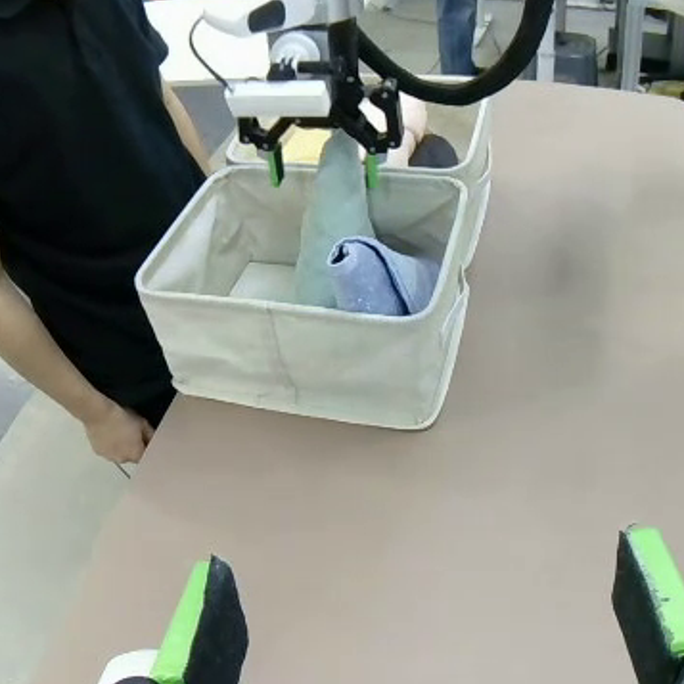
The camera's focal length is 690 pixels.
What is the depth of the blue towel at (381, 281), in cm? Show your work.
True size ≈ 5.6 cm
Edge pixels: (379, 312), (385, 246)
Size in pixels = √((385 - 379)² + (312 - 246)²) = 66 px
Distance = focal length × true size / size in pixels = 690 × 5.6 / 66 = 58.5 cm
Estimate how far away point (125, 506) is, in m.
0.619
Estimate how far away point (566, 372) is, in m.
0.675
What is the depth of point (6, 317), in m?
0.736
